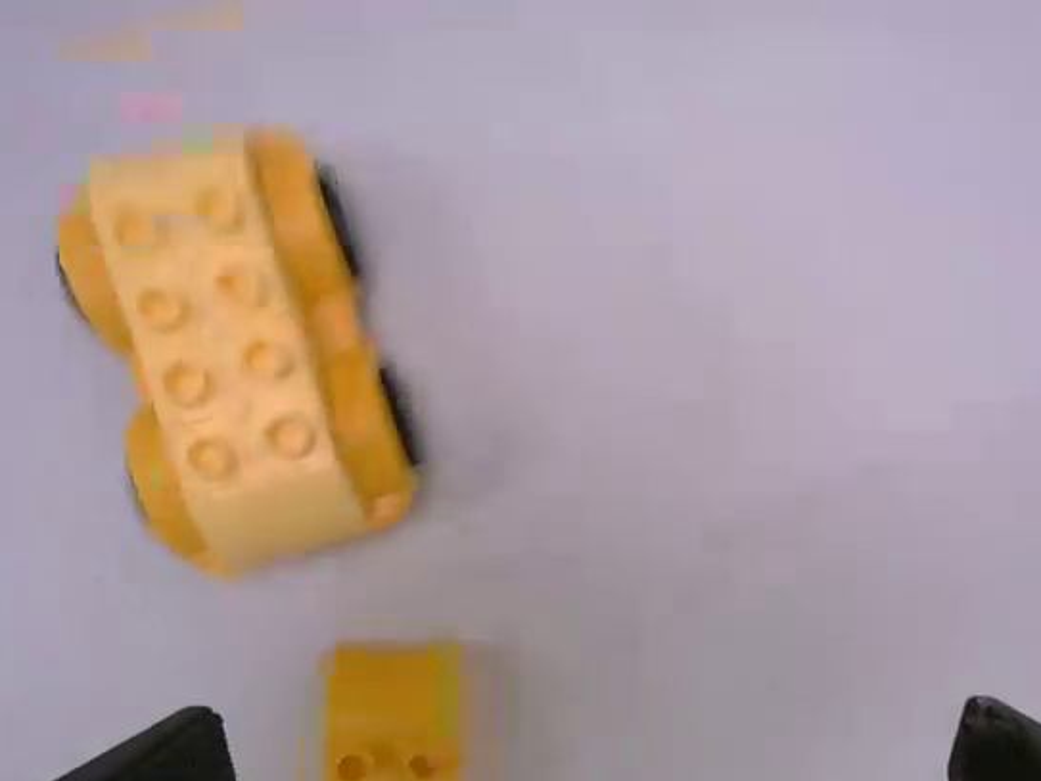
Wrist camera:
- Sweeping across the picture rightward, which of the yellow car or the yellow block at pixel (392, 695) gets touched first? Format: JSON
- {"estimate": "the yellow car"}
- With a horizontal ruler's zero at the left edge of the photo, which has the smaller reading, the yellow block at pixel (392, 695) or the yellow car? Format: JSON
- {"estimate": "the yellow car"}
